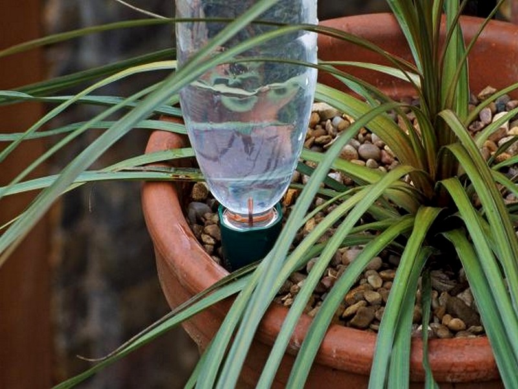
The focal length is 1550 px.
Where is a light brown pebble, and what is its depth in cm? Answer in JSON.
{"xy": [462, 312], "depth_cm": 86.3}
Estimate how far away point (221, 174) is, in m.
0.85
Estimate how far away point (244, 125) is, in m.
0.84
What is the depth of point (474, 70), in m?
1.03
